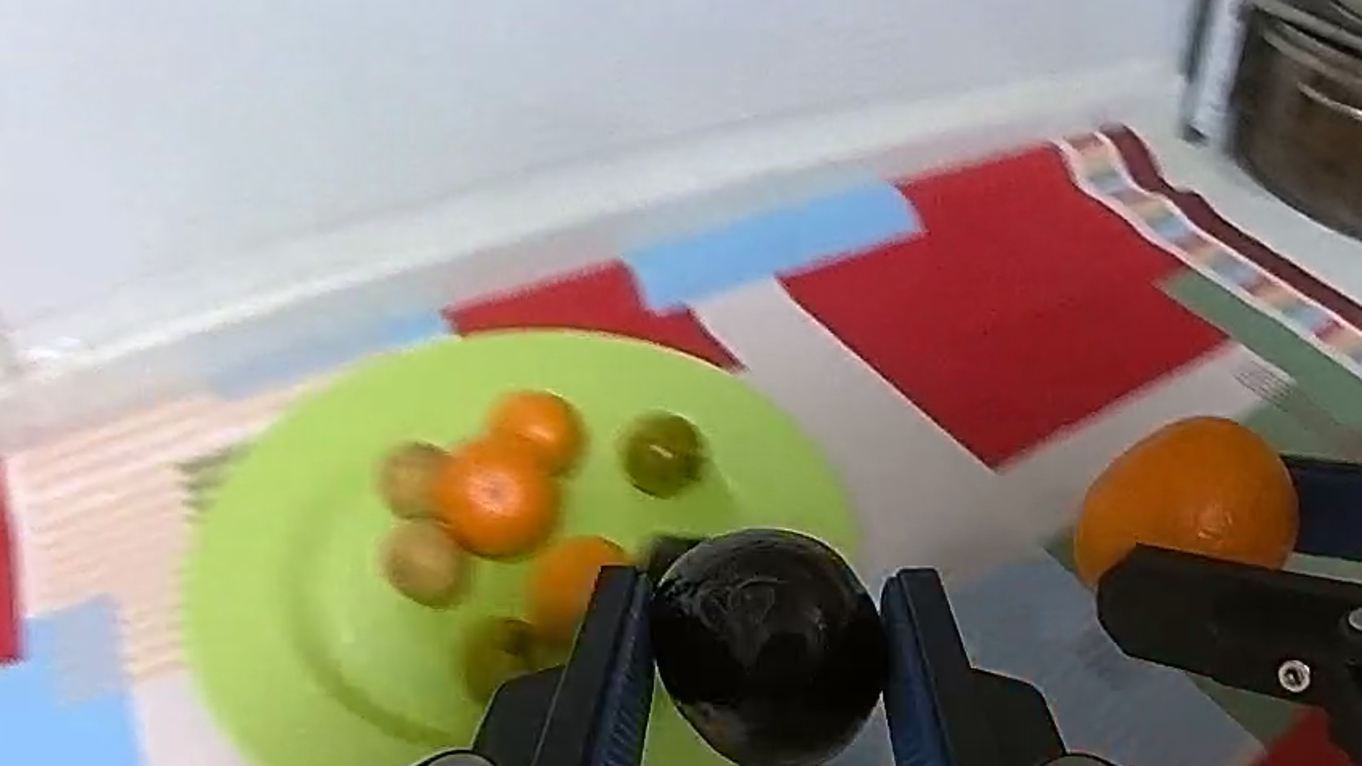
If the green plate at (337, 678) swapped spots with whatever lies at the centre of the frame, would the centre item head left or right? left
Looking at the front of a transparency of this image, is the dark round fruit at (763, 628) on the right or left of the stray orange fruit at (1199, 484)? left
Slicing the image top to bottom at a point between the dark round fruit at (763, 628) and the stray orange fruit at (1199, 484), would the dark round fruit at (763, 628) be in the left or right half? left
